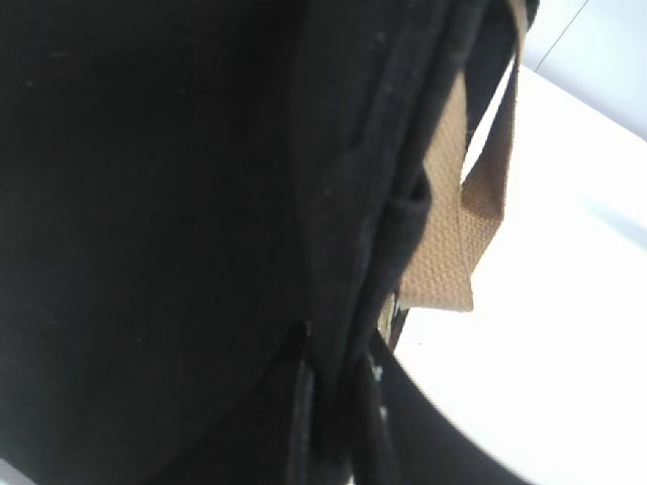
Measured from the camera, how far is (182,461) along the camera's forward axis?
0.067 meters

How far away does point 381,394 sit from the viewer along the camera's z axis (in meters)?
0.085

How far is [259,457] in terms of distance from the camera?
6.7cm

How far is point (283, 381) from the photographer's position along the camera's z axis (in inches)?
3.51

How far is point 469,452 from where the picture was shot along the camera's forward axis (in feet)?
0.228

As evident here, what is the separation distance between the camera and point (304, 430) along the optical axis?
77 mm

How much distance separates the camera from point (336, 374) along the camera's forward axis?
0.103 m

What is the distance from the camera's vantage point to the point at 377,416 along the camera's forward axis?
0.257 ft

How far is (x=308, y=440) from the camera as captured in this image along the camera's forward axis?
7.7 cm

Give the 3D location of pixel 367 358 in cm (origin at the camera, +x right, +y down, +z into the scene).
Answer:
(0.8, 2.5, 9.7)
